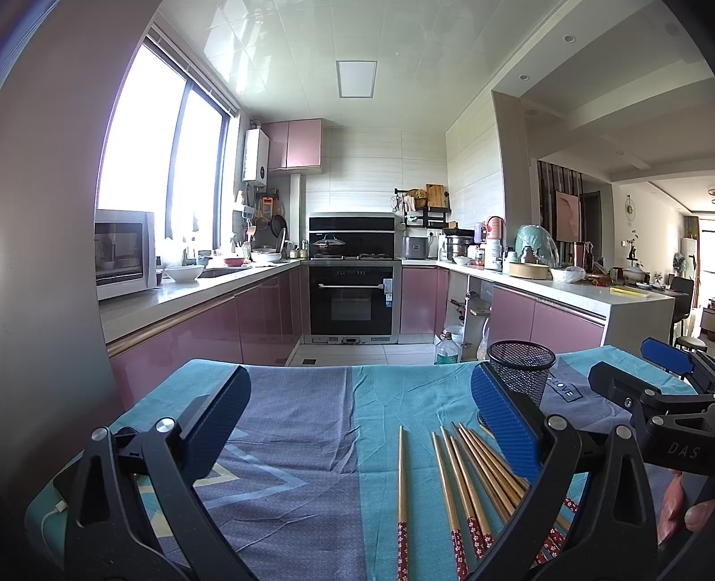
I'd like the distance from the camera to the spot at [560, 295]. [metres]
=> 0.796 metres, roughly.
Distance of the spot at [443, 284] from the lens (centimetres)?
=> Looks like 234.1 centimetres.
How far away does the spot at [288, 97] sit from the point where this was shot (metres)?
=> Depth: 1.951 metres.
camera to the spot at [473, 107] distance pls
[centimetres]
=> Its depth is about 191.7 centimetres.
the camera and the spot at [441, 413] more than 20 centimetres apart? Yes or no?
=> Yes.
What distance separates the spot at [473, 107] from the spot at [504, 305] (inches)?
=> I'd say 72.0 inches.
